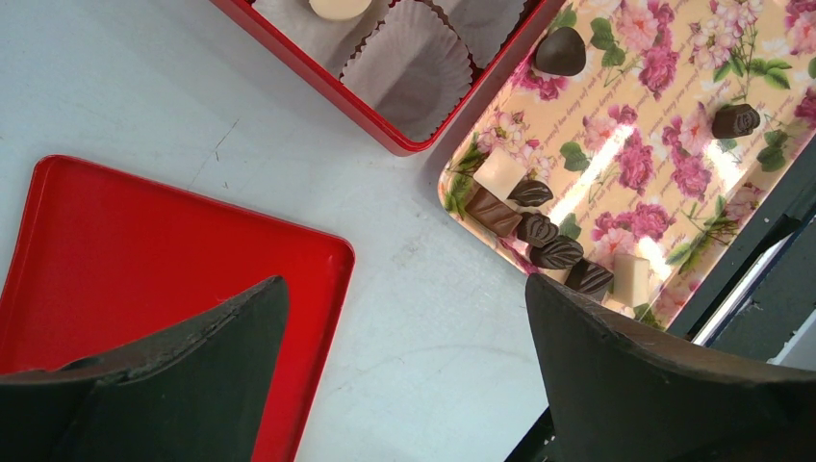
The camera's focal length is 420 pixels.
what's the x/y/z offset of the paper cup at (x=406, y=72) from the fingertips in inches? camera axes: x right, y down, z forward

[0.0, -4.9, 5.0]

